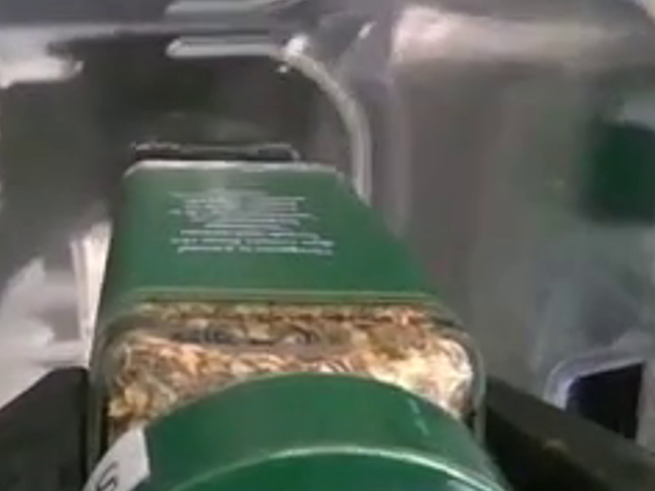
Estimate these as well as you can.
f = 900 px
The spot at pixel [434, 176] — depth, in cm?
I'd estimate 20.6 cm.
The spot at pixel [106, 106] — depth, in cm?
I'd estimate 18.1 cm.
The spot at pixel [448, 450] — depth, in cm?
I'd estimate 7.0 cm.
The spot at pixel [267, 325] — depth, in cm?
I'd estimate 8.5 cm.
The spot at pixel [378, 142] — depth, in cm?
I'd estimate 20.0 cm.
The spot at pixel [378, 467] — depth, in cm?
I'd estimate 6.6 cm.
